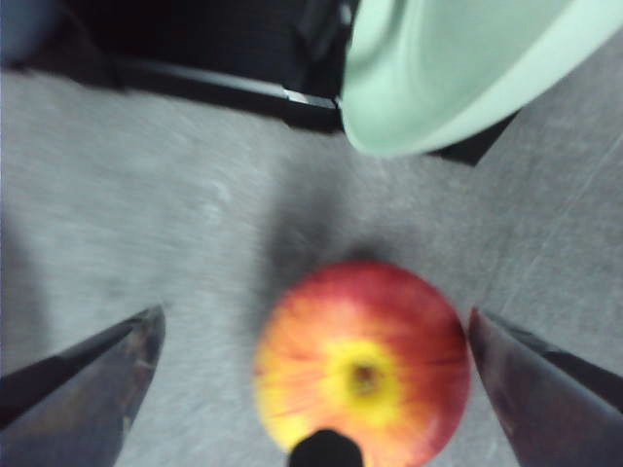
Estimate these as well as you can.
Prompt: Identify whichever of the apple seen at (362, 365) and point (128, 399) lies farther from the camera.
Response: the apple seen at (362, 365)

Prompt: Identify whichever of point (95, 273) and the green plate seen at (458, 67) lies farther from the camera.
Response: point (95, 273)

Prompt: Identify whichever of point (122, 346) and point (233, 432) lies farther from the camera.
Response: point (233, 432)

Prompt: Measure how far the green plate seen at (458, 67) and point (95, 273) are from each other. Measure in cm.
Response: 17.7 cm

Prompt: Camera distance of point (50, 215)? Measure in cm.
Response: 21.2 cm

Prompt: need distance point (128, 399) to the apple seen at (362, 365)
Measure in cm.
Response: 6.3 cm

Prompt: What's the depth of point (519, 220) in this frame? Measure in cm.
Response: 20.2 cm

